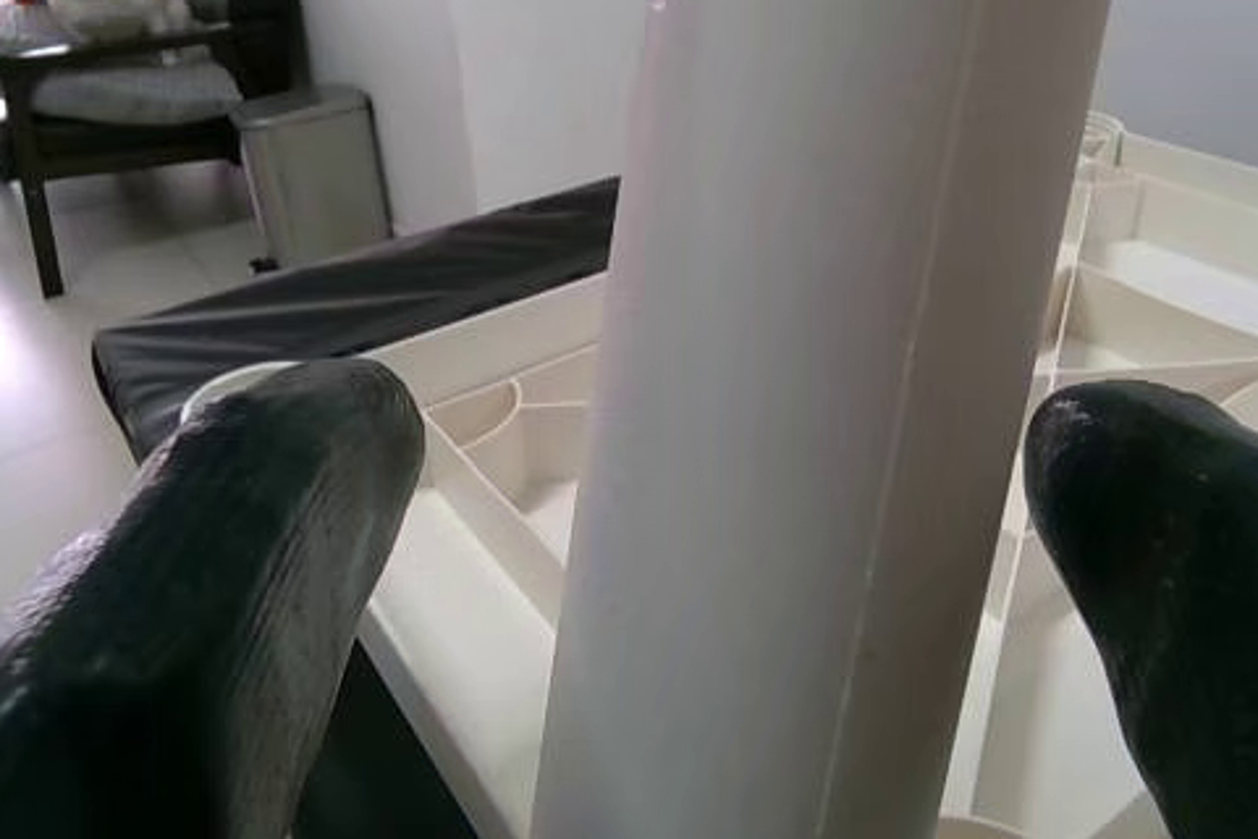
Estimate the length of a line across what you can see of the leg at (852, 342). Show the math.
Physical size ≈ 3.6 cm
Opposite edges: (606, 307), (1034, 368)
Size in the image = sqrt((1034 - 606)^2 + (368 - 307)^2) = 432 px
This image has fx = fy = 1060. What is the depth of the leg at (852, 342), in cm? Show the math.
Depth = focal length * physical size / size in the image = 1060 * 3.6 / 432 = 8.8 cm
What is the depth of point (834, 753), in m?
0.084
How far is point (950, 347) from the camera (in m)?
0.082
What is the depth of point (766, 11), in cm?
7.9
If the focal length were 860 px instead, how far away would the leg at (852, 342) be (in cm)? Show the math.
Depth = focal length * physical size / size in the image = 860 * 3.6 / 432 = 7.2 cm
